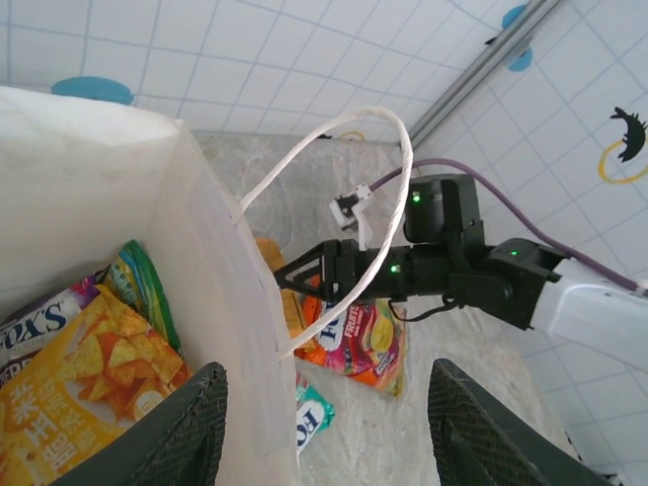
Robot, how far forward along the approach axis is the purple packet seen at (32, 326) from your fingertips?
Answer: 0.163 m.
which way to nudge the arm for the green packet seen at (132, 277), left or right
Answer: Left.
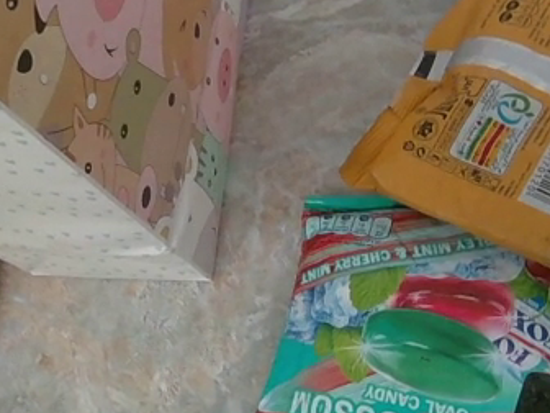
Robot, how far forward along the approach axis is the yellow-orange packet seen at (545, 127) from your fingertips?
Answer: 0.165 m.
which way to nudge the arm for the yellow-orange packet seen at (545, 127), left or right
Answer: Right.
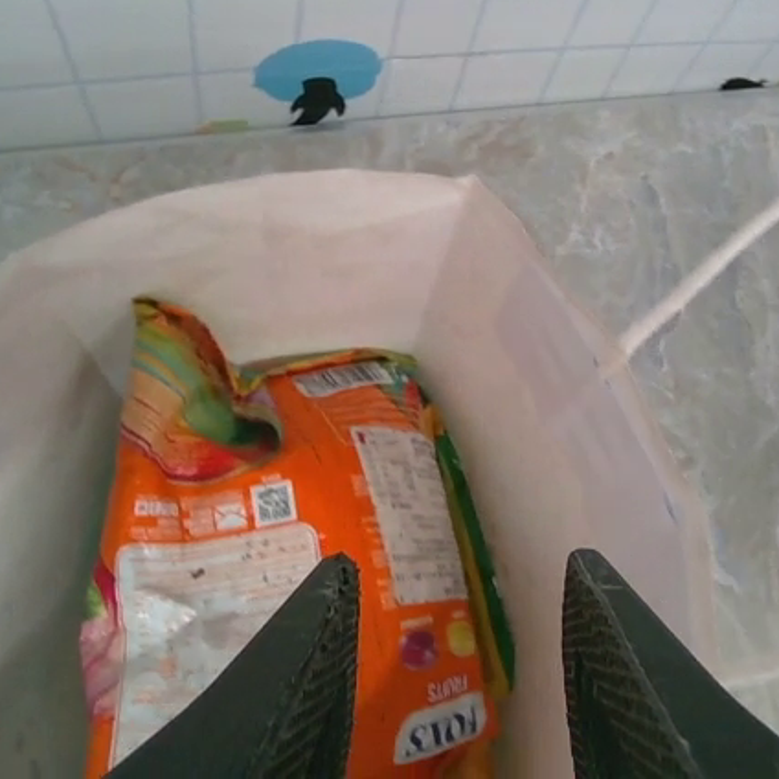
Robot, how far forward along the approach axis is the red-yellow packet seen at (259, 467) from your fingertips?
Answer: 0.103 m.
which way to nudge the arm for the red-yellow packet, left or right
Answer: Left.
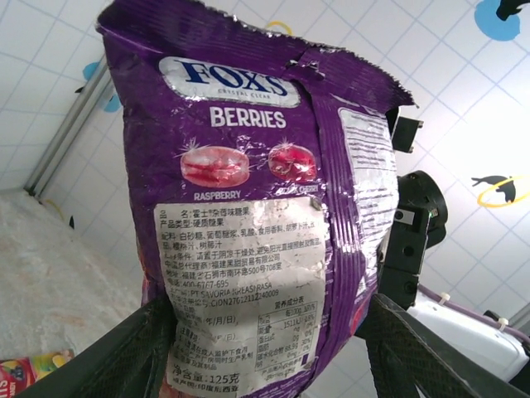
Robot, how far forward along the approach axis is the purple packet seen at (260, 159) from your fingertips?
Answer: 0.015 m.
